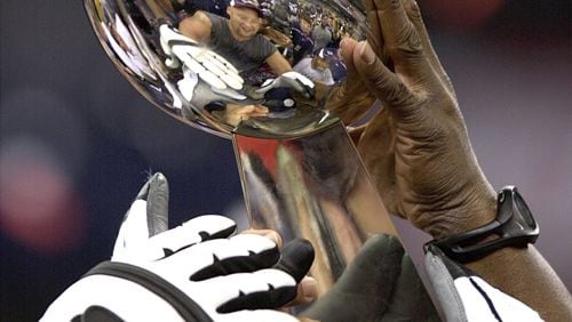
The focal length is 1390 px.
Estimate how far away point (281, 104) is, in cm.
85.5
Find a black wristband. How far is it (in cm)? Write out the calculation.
Position in the image: (500, 228)
Endpoints: (446, 255), (530, 211)
Apparent span = sqrt((530 - 446)^2 + (255 - 211)^2) = 95 px
True span: about 7.0 cm
Depth = focal length * true span / apparent span = 1390 * 7.0 / 95 = 102.4 cm
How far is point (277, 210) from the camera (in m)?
0.89
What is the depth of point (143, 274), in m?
0.72
